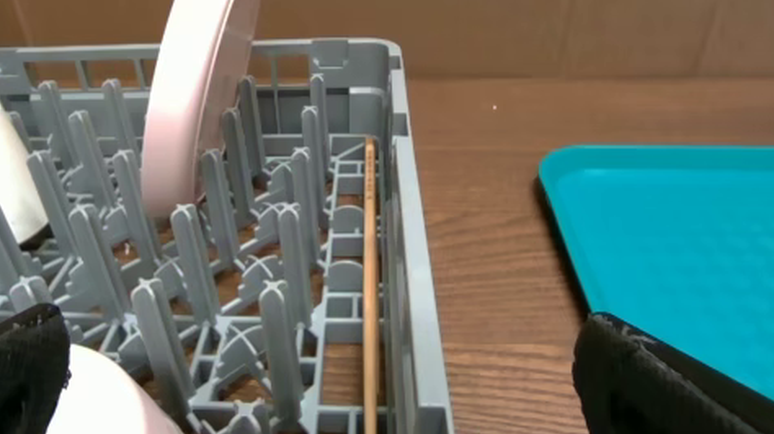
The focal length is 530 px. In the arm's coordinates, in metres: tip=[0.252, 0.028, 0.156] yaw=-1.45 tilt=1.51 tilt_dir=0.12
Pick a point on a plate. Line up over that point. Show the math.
Plate: pixel (198, 56)
Where the gripper would land: below the picture
Gap right in the picture ≈ -0.059 m
Gap up in the picture ≈ 0.174 m
Picture right, in the arm's axes = (cos(yaw), sin(yaw)) = (cos(-1.45), sin(-1.45)) = (0.121, -0.993)
Picture up, in the arm's axes = (-sin(yaw), cos(yaw)) = (0.993, 0.121)
Move = gap right × picture right + gap up × picture up = -0.059 × (0.121, -0.993) + 0.174 × (0.993, 0.121) = (0.166, 0.080) m
New position = tip + move = (0.252, 0.028) + (0.166, 0.080) = (0.418, 0.108) m
Distance to move = √(0.166² + 0.080²) = 0.184 m
Lined up to begin with (within 0.02 m)? 0.184 ≥ 0.02, so no
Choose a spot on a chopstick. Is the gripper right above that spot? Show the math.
Chopstick: pixel (369, 276)
Where the gripper would land: below the picture
Gap right in the picture ≈ 0.021 m
Gap up in the picture ≈ 0.159 m
Picture right, in the arm's axes = (cos(yaw), sin(yaw)) = (cos(-1.45), sin(-1.45)) = (0.121, -0.993)
Picture up, in the arm's axes = (-sin(yaw), cos(yaw)) = (0.993, 0.121)
Move = gap right × picture right + gap up × picture up = 0.021 × (0.121, -0.993) + 0.159 × (0.993, 0.121) = (0.160, -0.002) m
New position = tip + move = (0.252, 0.028) + (0.160, -0.002) = (0.412, 0.026) m
Distance to move = √(0.160² + (-0.002)²) = 0.160 m
Lined up (within 0.02 m)? 0.160 ≥ 0.02, so no
